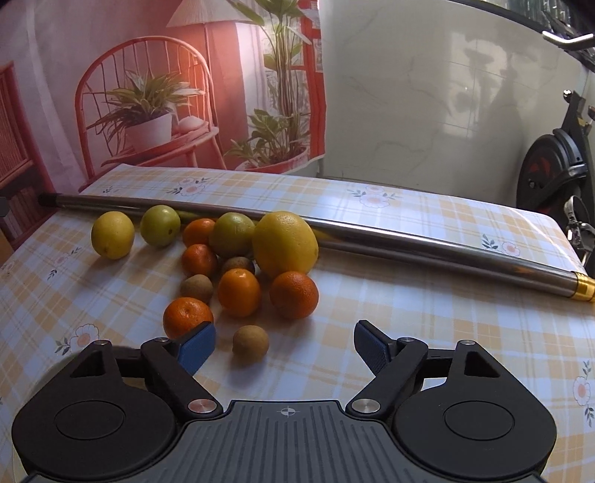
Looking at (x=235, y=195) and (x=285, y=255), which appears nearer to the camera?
(x=285, y=255)

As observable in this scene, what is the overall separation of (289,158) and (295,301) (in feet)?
3.096

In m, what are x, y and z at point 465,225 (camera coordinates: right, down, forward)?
(0.222, -0.043, 0.290)

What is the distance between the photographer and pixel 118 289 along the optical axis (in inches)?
10.14

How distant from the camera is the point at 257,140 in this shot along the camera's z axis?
0.915m

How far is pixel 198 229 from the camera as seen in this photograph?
27.1 cm

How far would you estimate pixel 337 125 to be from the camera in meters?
1.174

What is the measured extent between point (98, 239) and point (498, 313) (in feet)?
1.363

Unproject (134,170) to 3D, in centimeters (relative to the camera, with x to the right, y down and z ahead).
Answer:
(-33.0, -19.6, 52.2)

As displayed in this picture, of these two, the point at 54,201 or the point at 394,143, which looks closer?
the point at 54,201

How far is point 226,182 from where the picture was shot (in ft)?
1.346

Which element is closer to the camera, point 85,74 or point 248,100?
point 85,74

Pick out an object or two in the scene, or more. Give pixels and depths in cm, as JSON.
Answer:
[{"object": "checked tablecloth", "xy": [428, 334], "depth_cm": 19.3}, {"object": "big lemon", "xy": [285, 243], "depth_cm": 21.9}, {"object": "long metal rod", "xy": [372, 236], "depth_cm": 24.6}, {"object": "small lemon", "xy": [112, 234], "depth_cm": 26.7}]

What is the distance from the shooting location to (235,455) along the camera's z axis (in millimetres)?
43

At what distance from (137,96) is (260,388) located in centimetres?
75.6

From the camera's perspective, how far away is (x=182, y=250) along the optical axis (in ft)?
0.967

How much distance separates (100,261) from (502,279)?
0.453 m

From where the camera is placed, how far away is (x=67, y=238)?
343 mm
